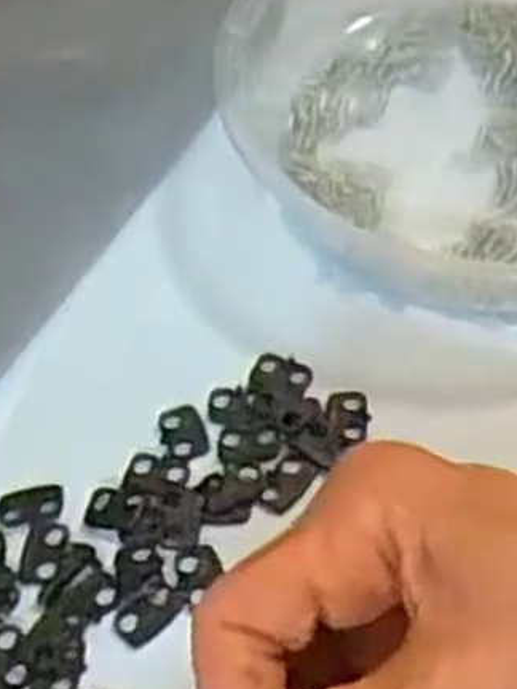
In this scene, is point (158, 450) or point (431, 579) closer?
point (431, 579)

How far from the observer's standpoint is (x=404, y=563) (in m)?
0.247

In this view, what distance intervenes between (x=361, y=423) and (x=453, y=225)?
82 millimetres

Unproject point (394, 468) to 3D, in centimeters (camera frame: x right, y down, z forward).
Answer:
(2.9, 2.6, 25.8)

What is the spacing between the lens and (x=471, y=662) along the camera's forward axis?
9.20 inches

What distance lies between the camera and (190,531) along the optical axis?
1.112 ft

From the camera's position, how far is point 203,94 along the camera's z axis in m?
0.407

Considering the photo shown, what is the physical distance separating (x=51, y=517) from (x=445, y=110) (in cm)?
19.7

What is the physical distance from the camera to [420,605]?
24.3 cm

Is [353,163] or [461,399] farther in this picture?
[353,163]

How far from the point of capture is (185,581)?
1.085 ft

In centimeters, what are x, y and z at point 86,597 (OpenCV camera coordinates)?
(-4.5, 6.7, 33.1)

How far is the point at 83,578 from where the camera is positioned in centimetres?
33.5

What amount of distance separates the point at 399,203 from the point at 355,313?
0.152ft

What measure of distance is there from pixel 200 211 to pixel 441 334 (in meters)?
0.091

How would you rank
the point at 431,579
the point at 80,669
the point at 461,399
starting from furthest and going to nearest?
the point at 461,399
the point at 80,669
the point at 431,579

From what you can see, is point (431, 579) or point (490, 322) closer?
point (431, 579)

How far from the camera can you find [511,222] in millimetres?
392

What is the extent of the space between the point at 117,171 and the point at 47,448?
0.100m

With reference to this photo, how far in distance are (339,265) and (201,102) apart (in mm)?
74

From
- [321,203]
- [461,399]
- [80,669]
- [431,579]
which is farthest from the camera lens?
[321,203]

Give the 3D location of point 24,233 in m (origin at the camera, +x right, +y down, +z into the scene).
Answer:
(-0.073, -0.035, 0.389)

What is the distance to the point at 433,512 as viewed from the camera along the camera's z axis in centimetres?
24.9
